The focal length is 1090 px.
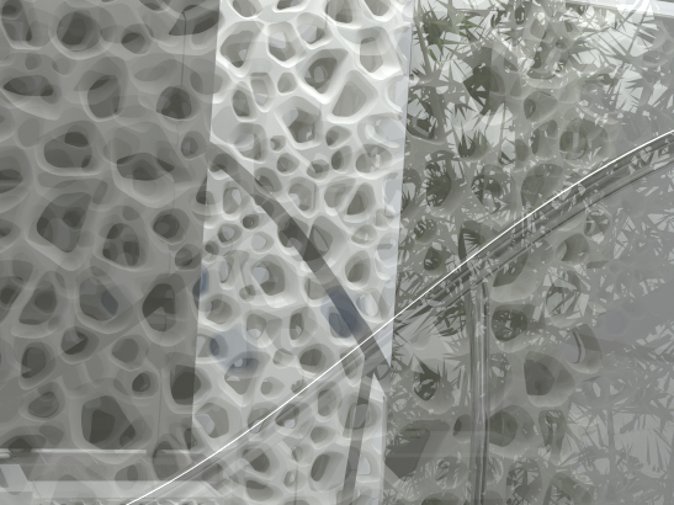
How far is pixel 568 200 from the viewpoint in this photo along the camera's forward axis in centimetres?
119

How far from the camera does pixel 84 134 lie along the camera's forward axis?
3.21 feet

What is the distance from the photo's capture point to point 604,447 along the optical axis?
1217mm

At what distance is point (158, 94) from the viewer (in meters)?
1.00

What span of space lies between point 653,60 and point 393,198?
348mm

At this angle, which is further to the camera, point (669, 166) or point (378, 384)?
point (669, 166)

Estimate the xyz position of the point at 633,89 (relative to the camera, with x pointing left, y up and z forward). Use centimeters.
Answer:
(-32, 18, 121)

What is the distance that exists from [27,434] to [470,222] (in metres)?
0.49

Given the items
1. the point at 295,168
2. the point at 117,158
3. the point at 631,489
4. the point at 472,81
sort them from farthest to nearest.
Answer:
1. the point at 631,489
2. the point at 472,81
3. the point at 295,168
4. the point at 117,158

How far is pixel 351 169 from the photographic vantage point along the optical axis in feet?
3.56

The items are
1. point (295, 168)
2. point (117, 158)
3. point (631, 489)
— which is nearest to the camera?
point (117, 158)

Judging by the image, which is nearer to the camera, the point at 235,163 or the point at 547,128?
the point at 235,163

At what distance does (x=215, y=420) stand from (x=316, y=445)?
0.35 feet

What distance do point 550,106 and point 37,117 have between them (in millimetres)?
537

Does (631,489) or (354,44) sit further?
(631,489)

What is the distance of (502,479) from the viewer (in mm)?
1168

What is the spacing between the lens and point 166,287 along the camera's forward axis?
1.02 metres

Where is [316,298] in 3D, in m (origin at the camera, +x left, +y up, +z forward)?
(0.02, -0.05, 1.08)

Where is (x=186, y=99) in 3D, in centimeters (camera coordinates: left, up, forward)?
(14, 14, 102)

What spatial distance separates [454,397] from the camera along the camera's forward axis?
114 cm

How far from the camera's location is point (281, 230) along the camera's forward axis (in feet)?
3.48

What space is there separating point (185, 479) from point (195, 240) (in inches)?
8.9

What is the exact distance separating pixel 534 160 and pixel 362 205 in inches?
7.9
